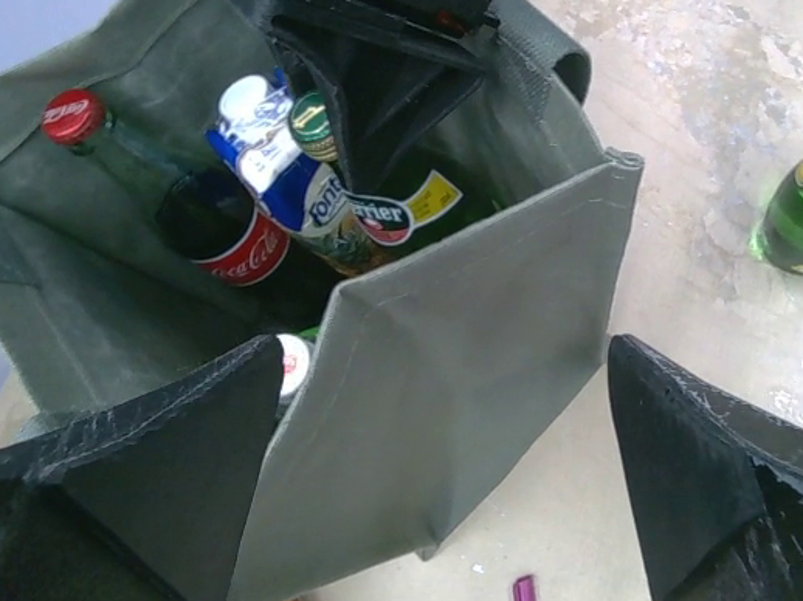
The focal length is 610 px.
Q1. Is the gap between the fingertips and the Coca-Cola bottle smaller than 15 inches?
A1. Yep

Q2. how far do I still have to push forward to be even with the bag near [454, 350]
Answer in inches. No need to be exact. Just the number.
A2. 2

